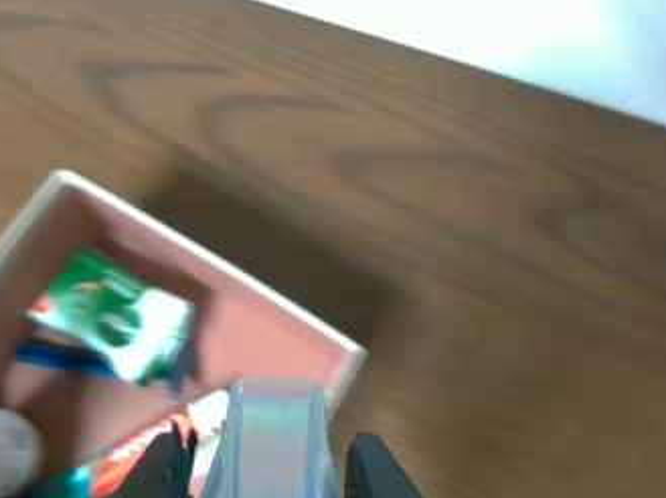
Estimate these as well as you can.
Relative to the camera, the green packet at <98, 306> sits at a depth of 0.393 m.
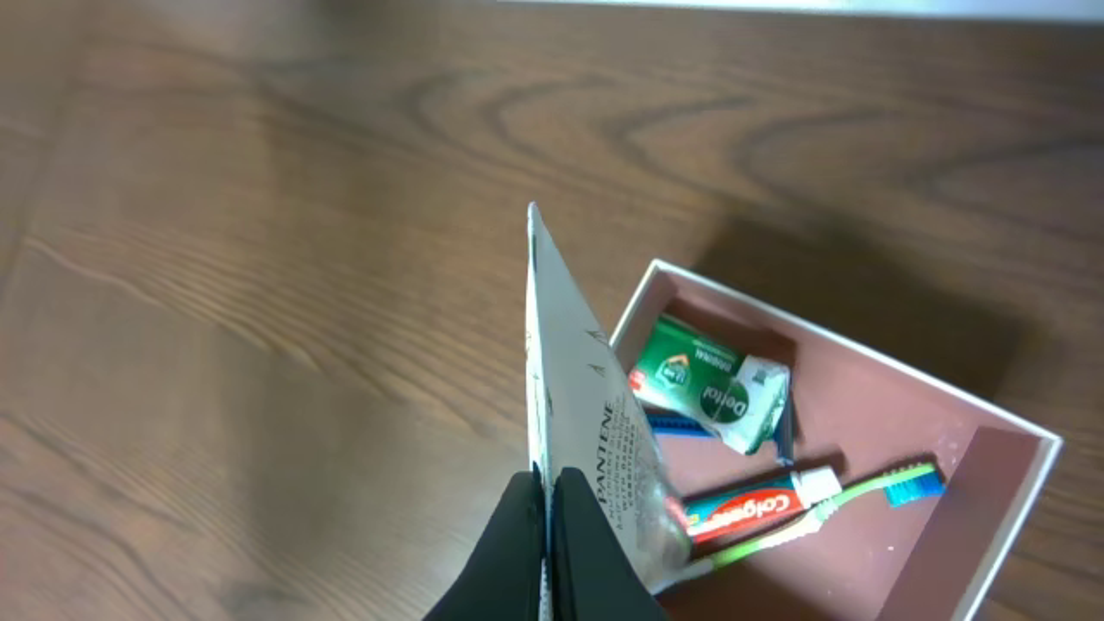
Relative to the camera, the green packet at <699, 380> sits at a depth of 0.335 m.
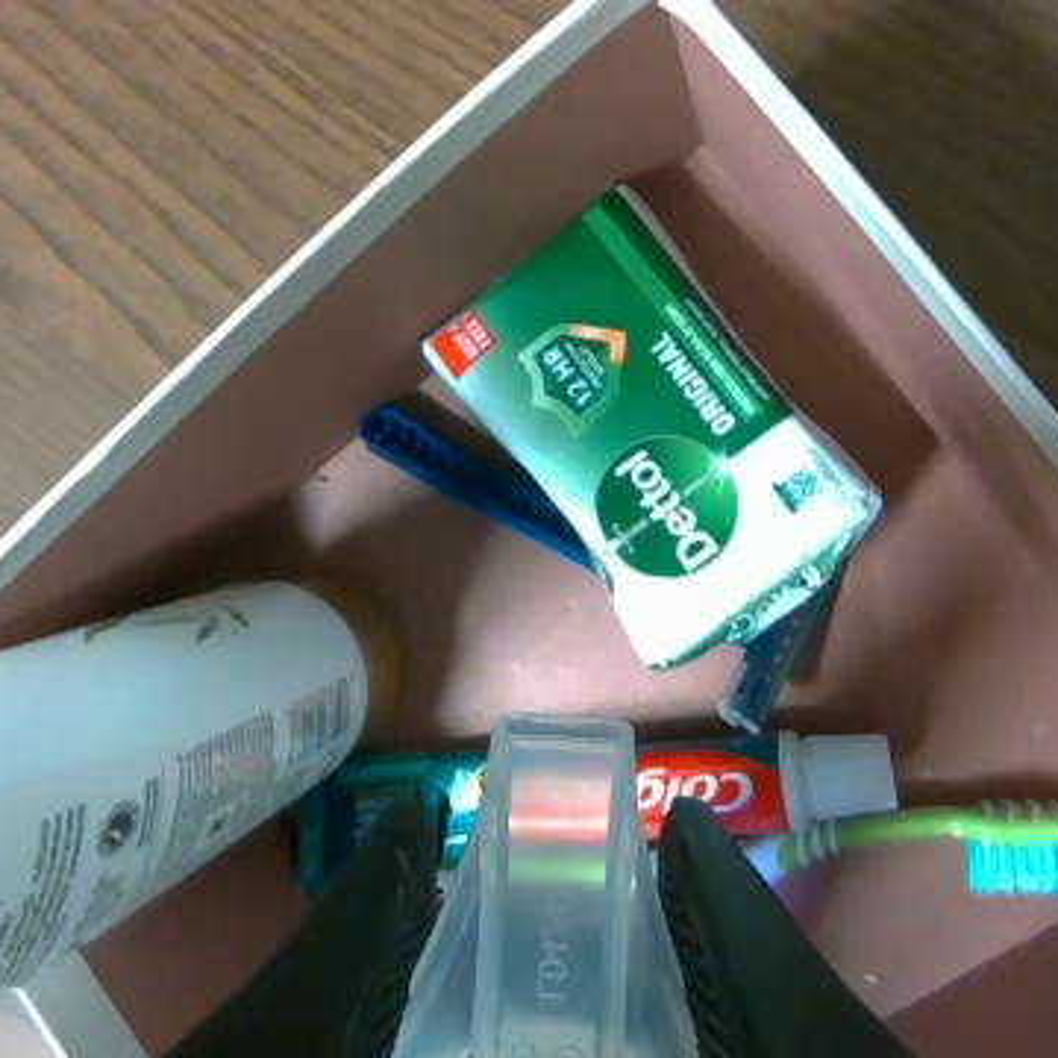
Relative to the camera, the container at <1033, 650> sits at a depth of 0.208 m.
